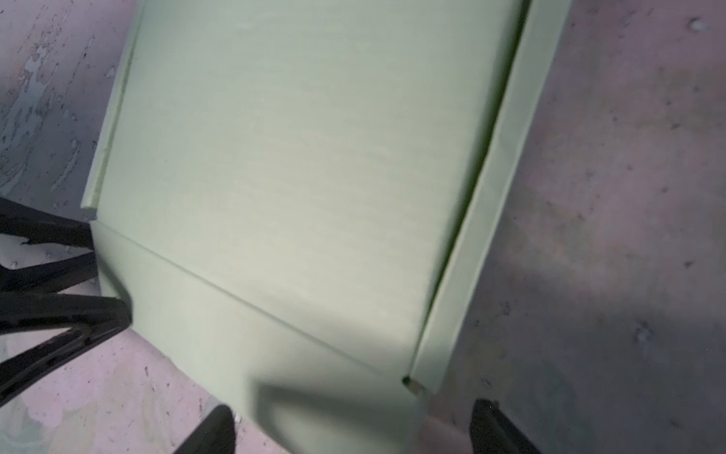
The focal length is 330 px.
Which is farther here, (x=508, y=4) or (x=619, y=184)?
(x=619, y=184)

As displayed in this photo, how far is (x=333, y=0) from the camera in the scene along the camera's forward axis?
0.099 m

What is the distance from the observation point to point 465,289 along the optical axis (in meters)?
0.078

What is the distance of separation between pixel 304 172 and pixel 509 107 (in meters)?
0.056

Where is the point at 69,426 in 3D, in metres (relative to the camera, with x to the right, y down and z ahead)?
(-0.174, 0.110, 0.182)

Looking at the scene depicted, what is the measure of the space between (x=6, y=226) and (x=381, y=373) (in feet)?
0.541

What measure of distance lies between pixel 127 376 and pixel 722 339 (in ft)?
0.802

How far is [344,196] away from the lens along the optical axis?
0.091 m

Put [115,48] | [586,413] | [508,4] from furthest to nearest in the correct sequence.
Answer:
[115,48] → [586,413] → [508,4]

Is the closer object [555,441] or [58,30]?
[555,441]

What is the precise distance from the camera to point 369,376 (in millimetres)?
84

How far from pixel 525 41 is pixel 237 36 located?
91mm

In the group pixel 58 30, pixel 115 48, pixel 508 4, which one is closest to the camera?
pixel 508 4

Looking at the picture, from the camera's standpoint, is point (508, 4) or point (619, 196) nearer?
point (508, 4)

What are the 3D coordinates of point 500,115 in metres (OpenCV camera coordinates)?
(0.032, -0.024, 0.079)

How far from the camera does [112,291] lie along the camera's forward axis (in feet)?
0.456

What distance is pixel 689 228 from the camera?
3.95 inches

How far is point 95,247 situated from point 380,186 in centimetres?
13.5

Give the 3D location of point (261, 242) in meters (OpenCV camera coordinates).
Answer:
(-0.032, 0.005, 0.100)

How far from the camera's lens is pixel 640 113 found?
10.8 cm

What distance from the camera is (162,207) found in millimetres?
119

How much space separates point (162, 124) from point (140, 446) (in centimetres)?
15.3

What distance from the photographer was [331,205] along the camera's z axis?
9.2 centimetres
